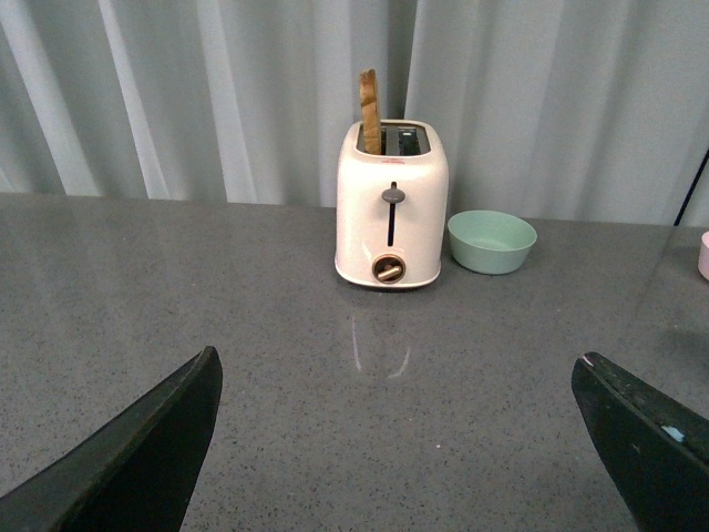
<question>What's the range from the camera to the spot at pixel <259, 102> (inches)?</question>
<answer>27.0 inches</answer>
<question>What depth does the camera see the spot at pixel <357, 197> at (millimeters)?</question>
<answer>486 millimeters</answer>
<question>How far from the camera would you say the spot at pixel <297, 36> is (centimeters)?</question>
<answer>64.5 centimeters</answer>
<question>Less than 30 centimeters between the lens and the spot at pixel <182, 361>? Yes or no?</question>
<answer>no</answer>
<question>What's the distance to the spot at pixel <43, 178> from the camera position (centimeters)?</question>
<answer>82.3 centimeters</answer>
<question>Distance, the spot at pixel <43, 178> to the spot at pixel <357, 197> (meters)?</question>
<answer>0.683 meters</answer>
